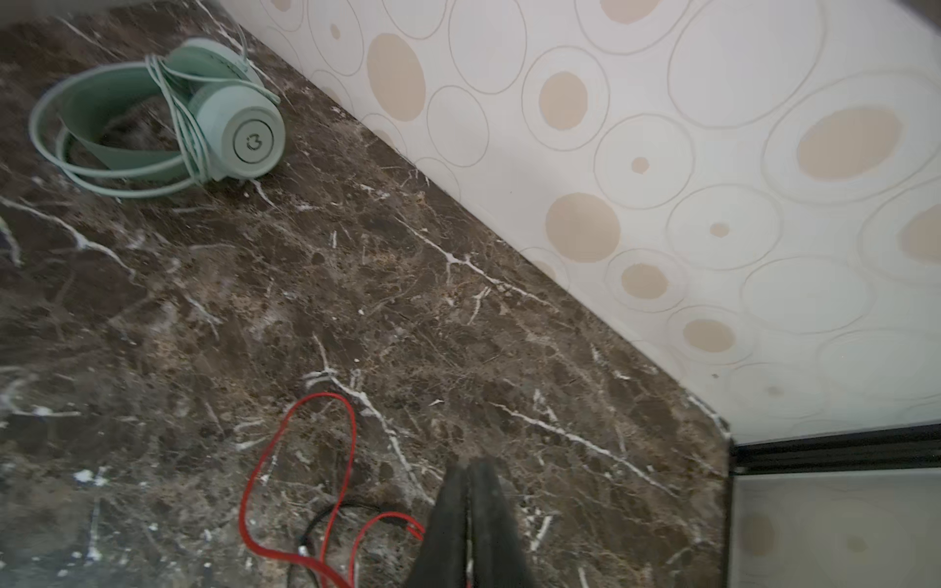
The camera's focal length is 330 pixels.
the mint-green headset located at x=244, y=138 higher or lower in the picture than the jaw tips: higher
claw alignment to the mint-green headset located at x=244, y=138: left by 25.7 cm, up by 6.2 cm
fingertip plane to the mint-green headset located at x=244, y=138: 35.8 cm
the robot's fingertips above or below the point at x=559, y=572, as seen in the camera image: above
